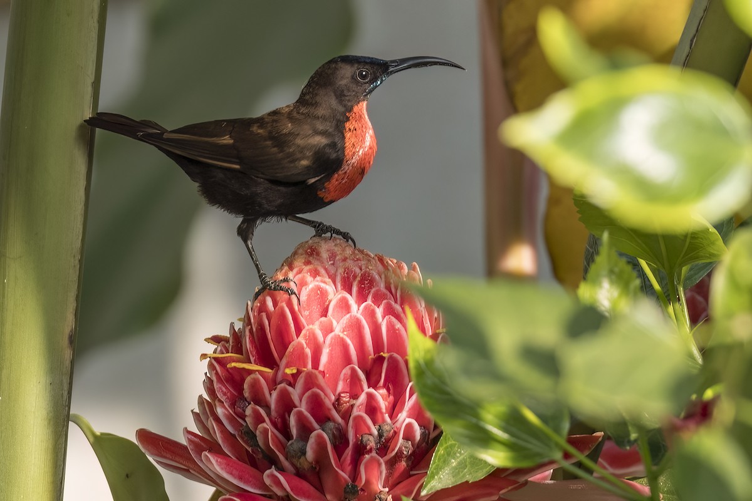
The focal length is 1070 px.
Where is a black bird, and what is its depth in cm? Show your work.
Position in the image: (281, 149)
Opposite edges: (191, 179), (462, 67)
Size in pixels = √((462 - 191)² + (179 - 67)²) = 293 px
True size ≈ 9.8 cm
Distance from the camera = focal length × true size / size in pixels = 1070 × 9.8 / 293 = 35.8 cm
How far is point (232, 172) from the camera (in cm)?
35.5
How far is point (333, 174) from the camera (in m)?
0.355
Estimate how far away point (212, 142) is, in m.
0.355
